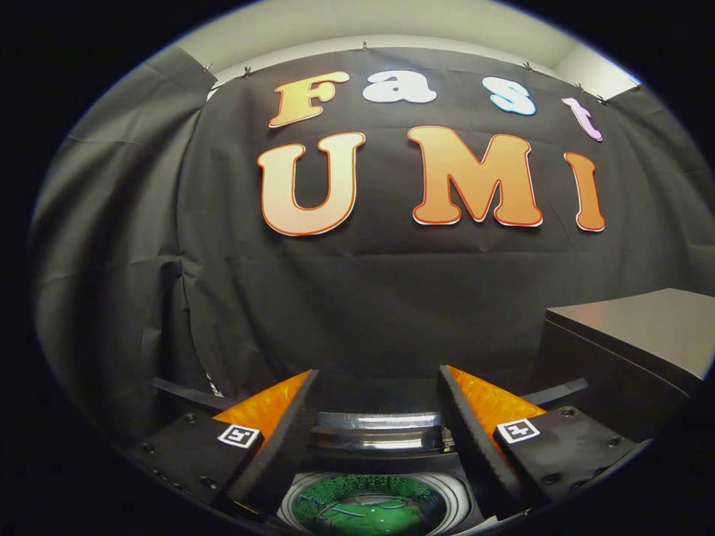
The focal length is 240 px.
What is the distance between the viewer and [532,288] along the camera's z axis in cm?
51.3

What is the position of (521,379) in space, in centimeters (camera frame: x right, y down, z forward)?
(48.5, 38.7, 51.7)

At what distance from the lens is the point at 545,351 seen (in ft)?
0.721

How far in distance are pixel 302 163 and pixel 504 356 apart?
832mm

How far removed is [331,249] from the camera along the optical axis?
595 millimetres

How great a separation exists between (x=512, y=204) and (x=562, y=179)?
0.830 ft

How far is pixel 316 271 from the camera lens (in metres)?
0.605

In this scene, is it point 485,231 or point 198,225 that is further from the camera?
point 198,225

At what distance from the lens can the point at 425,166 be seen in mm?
532

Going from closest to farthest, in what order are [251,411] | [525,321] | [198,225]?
[251,411]
[525,321]
[198,225]

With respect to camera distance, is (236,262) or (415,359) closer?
(415,359)

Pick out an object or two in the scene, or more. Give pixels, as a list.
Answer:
- washing machine [450, 497]
- raised lid [375, 432]

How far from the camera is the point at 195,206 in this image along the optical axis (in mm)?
592

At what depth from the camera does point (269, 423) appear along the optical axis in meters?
0.079

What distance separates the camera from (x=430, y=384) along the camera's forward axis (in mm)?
563

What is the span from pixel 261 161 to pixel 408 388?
2.841 ft

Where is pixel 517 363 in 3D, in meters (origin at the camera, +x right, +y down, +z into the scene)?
(0.451, 0.316, 0.520)

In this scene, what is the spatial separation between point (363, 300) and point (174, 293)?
21.96 inches
